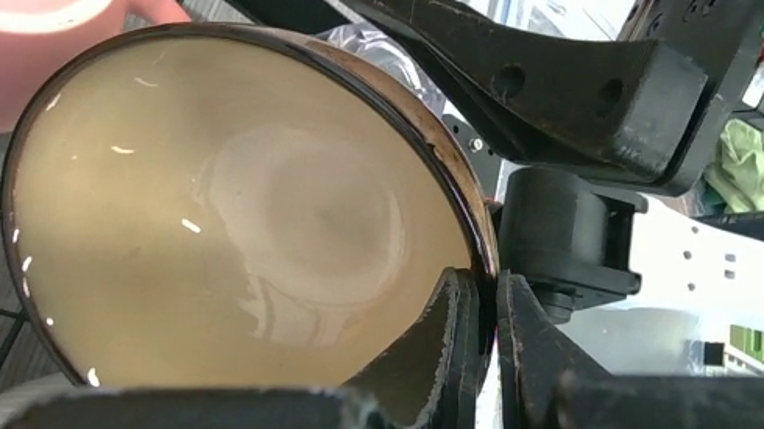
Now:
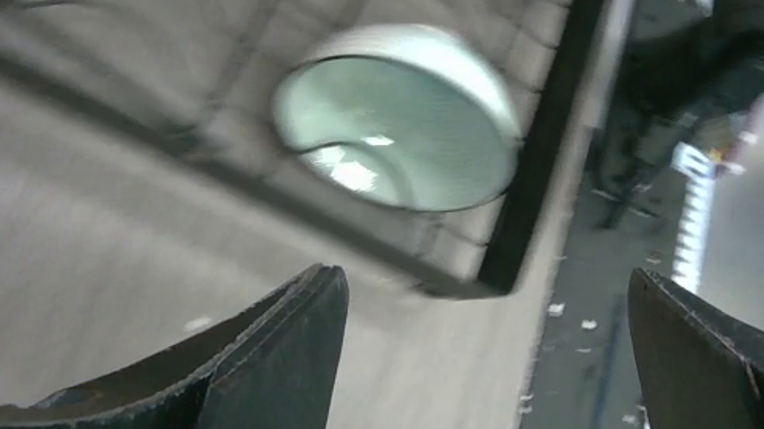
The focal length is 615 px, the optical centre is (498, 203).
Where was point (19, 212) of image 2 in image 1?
out of view
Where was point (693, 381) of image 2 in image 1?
on the gripper
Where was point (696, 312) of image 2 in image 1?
on the gripper
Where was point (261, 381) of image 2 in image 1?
on the gripper
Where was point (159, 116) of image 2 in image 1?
out of view
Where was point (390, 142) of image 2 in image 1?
out of view
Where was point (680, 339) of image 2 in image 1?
on the gripper
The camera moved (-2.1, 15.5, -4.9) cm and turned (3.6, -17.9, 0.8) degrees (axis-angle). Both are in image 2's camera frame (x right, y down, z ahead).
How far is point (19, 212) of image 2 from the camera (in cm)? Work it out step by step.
In image 1: out of view, so can't triangulate
Estimated depth ≈ 25.8 cm
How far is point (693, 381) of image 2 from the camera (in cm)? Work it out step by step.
In image 1: it moves with the camera, so can't triangulate
Estimated depth ≈ 10.2 cm
